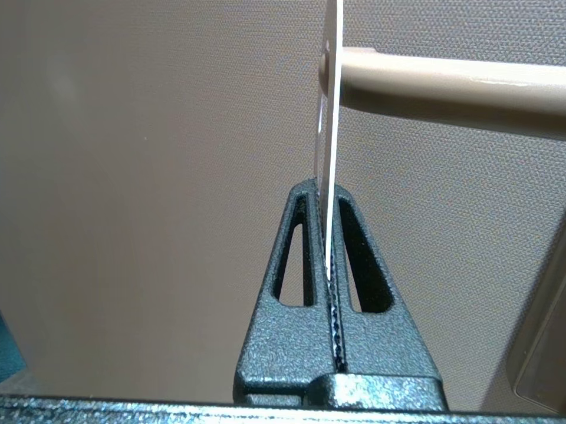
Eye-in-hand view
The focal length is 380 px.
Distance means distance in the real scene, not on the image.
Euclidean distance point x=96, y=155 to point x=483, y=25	33 cm
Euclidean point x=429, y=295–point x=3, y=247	71 cm
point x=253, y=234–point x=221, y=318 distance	11 cm
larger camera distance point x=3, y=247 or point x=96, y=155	Point x=3, y=247
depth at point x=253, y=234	28 cm
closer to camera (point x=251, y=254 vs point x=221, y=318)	Point x=251, y=254
